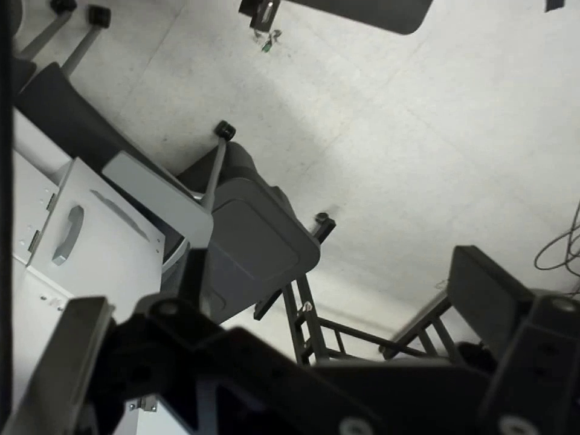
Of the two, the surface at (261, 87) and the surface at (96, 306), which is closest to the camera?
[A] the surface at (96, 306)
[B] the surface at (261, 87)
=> [A] the surface at (96, 306)
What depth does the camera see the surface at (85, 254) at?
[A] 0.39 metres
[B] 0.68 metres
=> [B] 0.68 metres
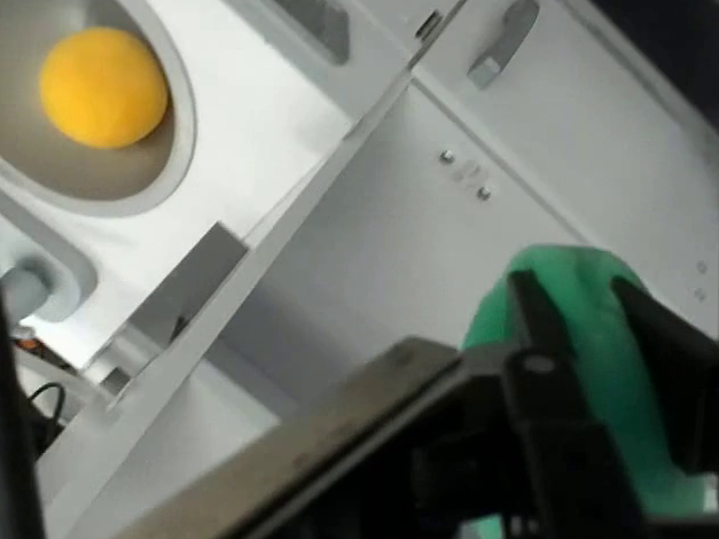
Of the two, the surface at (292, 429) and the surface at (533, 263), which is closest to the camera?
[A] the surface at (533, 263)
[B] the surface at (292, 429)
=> [B] the surface at (292, 429)
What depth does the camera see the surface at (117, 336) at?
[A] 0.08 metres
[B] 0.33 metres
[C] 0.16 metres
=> [B] 0.33 metres
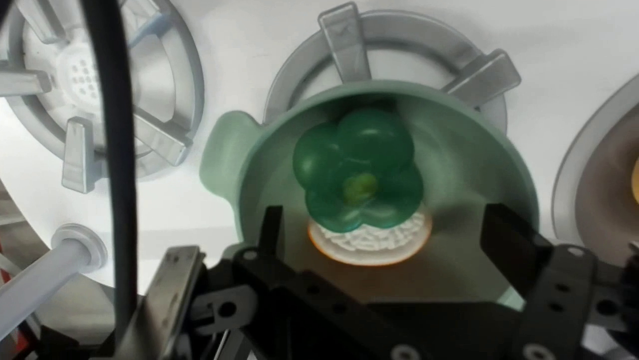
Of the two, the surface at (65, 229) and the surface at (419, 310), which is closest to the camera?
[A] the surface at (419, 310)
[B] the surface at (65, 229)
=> [A] the surface at (419, 310)
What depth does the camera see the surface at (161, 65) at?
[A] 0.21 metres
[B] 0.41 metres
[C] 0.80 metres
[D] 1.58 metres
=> [A] 0.21 metres
